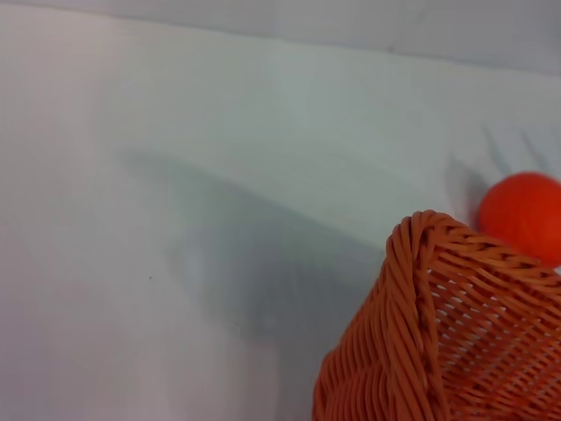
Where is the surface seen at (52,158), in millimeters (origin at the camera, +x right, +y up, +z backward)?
(-124, 28, -298)

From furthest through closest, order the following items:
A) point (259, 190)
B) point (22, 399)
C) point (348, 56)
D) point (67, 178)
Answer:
point (348, 56)
point (259, 190)
point (67, 178)
point (22, 399)

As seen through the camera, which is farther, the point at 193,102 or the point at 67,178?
the point at 193,102

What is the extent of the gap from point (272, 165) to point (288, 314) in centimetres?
11.1

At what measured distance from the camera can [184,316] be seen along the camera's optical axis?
0.295 metres

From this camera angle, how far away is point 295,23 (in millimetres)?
453

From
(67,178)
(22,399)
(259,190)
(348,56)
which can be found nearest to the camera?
(22,399)

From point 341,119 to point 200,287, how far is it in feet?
0.700

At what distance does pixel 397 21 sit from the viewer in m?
0.500

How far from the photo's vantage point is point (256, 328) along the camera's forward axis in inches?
12.45

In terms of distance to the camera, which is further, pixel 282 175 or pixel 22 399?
pixel 282 175

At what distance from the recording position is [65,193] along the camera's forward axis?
0.292 m

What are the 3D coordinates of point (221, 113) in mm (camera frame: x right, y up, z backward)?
(-41, 69, -385)

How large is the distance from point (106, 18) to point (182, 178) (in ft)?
0.412

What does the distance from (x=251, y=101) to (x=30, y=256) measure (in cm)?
20.1

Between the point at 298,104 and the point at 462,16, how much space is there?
0.206 m

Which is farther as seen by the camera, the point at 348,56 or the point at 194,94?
the point at 348,56

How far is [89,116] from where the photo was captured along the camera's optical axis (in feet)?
1.061

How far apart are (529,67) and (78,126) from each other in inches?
22.14

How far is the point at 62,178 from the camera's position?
0.295 meters

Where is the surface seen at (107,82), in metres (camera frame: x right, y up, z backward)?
(-0.108, 0.080, -0.343)

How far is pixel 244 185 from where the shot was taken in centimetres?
36.3

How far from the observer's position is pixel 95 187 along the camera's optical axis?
303mm
